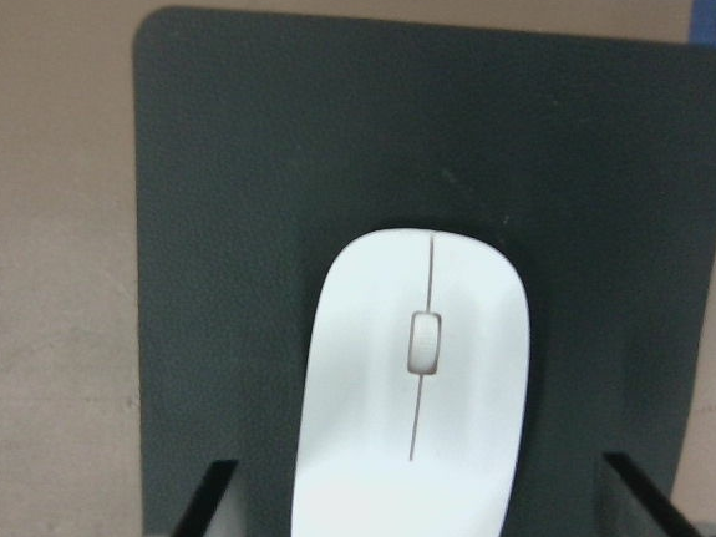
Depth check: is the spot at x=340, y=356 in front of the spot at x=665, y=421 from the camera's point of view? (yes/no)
yes
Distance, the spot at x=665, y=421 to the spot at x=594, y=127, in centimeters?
9.4
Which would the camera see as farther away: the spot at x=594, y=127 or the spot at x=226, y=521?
spot at x=594, y=127
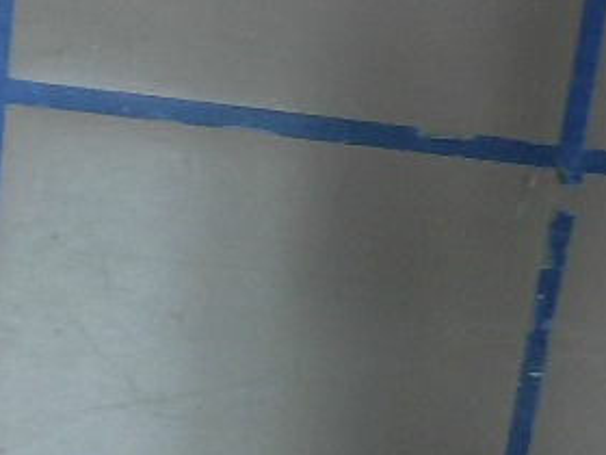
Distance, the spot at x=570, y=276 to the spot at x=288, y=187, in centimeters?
12.5
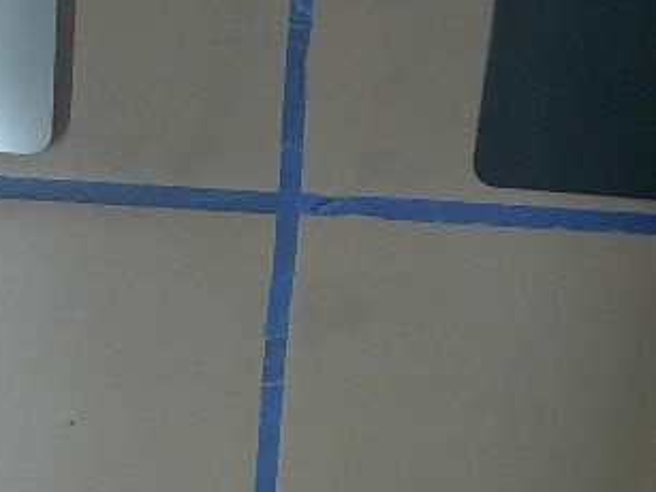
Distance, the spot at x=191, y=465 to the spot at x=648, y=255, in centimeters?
23.2
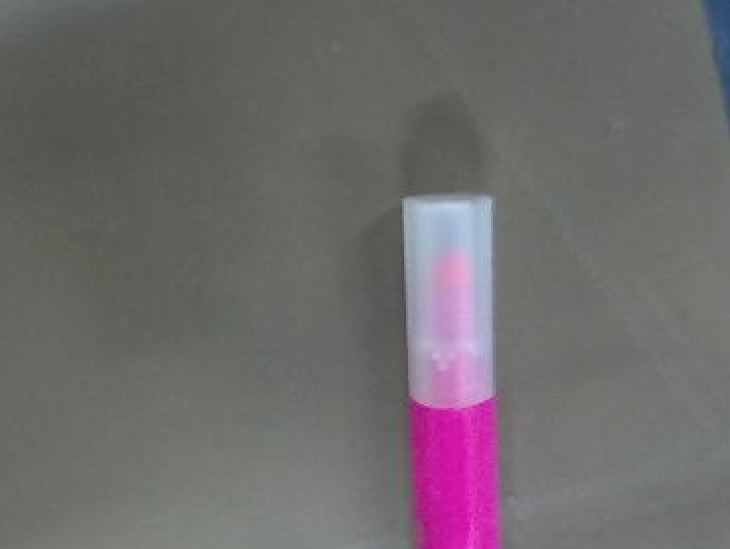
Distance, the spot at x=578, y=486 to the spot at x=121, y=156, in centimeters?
11.5
